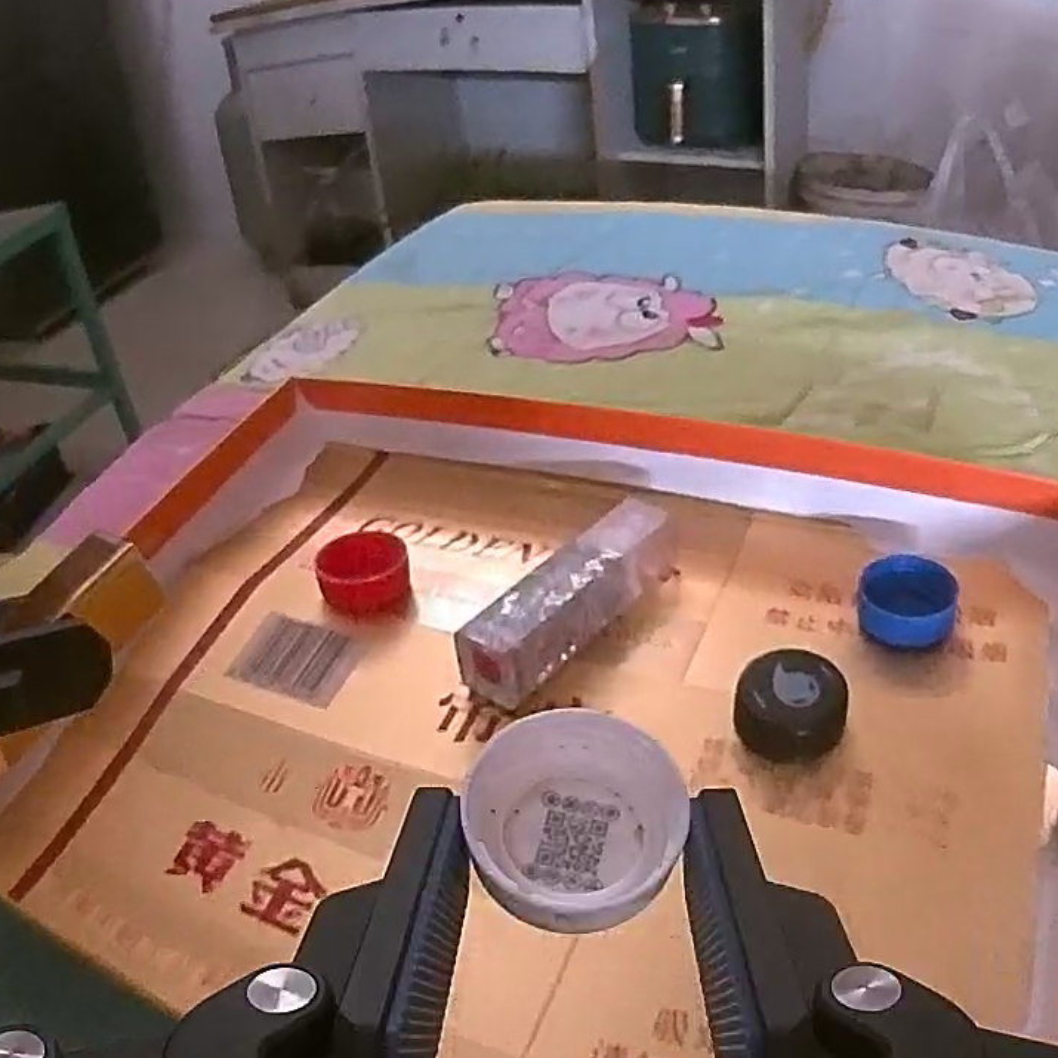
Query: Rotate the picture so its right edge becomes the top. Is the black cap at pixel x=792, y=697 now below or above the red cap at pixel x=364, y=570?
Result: above
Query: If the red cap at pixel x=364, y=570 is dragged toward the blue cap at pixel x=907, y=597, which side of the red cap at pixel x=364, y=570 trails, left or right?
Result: left
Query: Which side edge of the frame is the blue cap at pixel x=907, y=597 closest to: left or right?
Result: right
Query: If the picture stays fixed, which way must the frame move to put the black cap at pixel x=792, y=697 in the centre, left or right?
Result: right
